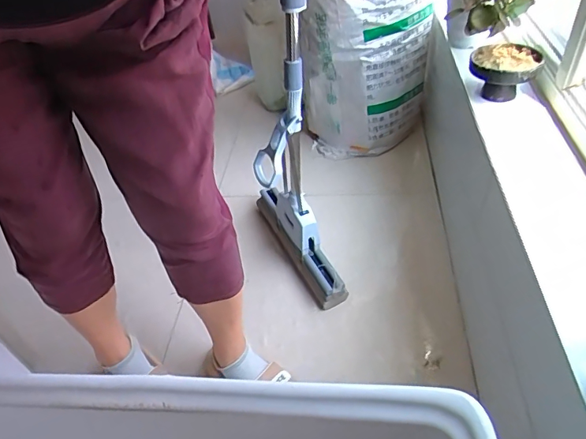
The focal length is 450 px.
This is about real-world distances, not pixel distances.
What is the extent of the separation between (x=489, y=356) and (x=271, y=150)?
535mm

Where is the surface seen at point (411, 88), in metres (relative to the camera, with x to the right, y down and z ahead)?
(0.334, -0.370, 1.259)

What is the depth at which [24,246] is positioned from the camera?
58.4cm

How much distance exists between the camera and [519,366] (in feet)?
1.994

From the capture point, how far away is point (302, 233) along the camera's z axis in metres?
0.979

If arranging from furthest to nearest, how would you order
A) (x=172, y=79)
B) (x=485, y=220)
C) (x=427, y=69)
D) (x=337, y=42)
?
(x=427, y=69), (x=337, y=42), (x=485, y=220), (x=172, y=79)

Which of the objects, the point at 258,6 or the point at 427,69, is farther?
the point at 258,6

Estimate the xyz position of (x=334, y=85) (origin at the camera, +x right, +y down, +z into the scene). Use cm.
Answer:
(11.2, -36.5, 122.2)

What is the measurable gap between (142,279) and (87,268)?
1.186 ft

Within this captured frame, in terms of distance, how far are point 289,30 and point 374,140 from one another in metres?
0.609

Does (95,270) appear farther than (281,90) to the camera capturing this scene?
No

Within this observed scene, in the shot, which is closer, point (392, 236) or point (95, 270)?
point (95, 270)

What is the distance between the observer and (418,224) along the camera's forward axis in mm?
1215

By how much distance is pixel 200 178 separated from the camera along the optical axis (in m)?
0.553

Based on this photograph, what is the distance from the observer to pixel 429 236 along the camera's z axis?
1.153 meters

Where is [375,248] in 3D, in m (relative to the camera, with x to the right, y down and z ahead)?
(0.245, 0.086, 1.327)

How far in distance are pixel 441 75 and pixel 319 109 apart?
1.145 ft

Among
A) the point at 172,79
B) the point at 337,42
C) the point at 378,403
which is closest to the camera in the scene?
the point at 378,403

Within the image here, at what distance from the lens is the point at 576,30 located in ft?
2.328

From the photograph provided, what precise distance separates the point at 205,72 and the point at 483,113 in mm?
710

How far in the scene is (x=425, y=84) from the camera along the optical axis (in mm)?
1281

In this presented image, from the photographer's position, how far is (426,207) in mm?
1210

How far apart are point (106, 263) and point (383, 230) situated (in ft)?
2.757
